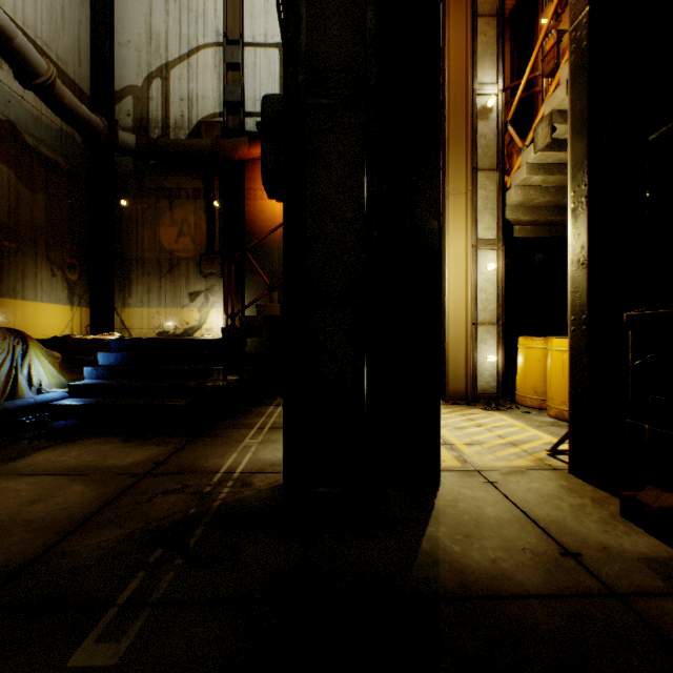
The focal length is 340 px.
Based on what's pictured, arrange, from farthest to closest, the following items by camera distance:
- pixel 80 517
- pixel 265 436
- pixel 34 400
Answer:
pixel 34 400, pixel 265 436, pixel 80 517

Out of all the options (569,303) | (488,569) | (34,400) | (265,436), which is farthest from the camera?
(34,400)

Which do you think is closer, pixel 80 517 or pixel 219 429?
pixel 80 517

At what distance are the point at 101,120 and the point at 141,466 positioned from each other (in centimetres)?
794

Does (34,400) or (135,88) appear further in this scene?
(135,88)

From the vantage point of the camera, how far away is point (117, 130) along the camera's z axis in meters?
7.78

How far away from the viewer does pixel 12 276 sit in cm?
653

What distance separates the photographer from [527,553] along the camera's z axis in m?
1.92

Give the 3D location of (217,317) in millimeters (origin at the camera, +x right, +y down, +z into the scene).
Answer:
(-3187, -519, 8984)

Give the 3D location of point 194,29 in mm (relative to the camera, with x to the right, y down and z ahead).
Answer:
(-3798, -8170, 8969)

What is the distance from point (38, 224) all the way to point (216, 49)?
21.0 feet

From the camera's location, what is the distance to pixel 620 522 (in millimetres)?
2242

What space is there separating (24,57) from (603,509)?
962cm

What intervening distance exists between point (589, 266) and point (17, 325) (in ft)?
30.3

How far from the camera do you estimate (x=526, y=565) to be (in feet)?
5.97

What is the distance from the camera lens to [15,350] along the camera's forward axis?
208 inches

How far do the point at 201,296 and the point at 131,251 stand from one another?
2165 millimetres

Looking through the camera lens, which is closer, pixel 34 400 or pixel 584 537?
pixel 584 537

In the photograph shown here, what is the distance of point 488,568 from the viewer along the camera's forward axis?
179 centimetres

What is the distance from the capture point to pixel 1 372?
16.7 feet

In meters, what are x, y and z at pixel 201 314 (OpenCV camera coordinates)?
(-3.60, -0.58, 8.98)

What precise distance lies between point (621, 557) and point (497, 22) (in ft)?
28.9

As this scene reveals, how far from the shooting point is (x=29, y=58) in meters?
5.57
